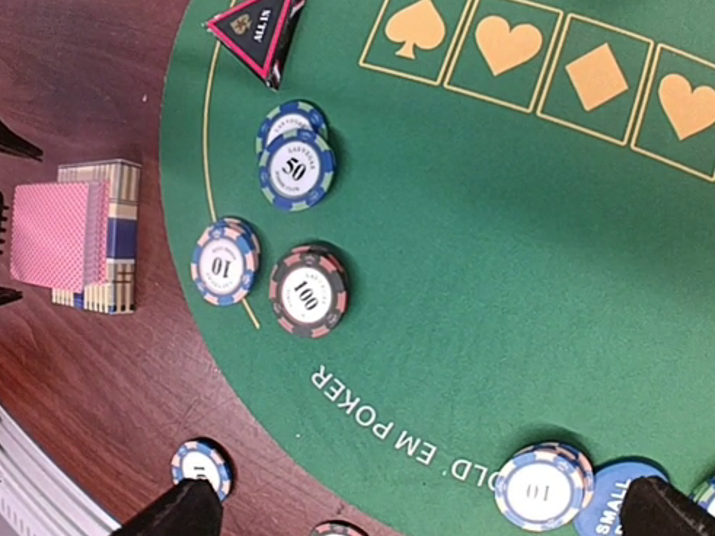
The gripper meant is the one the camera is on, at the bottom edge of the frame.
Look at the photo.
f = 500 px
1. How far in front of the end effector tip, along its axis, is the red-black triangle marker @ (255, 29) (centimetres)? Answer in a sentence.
Along where the gripper points, the separation between its tips and the red-black triangle marker @ (255, 29) is 20.1 centimetres.
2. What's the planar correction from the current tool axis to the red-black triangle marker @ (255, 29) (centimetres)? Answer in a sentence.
The alignment correction needed for the red-black triangle marker @ (255, 29) in the gripper's frame is 8.7 centimetres to the left and 10.1 centimetres up.
